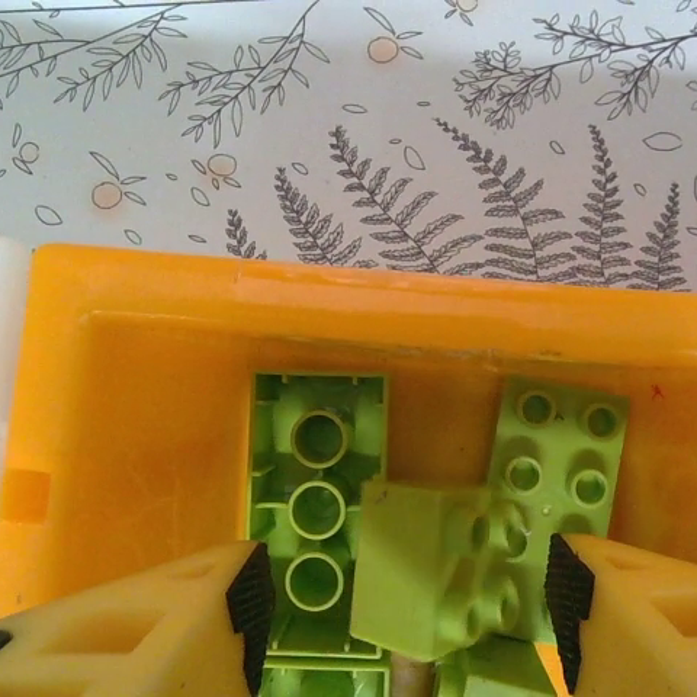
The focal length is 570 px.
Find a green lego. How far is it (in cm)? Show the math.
Pixel: (318, 424)
Edges: (312, 656), (318, 376)
Size in the image = sqrt((318 - 312)**2 + (656 - 376)**2) = 280 px
True size ~ 6.2 cm
Distance from the camera = focal length * true size / size in the image = 570 * 6.2 / 280 = 12.6 cm
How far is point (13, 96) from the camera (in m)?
0.163
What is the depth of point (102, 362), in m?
0.084
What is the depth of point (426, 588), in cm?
11.4
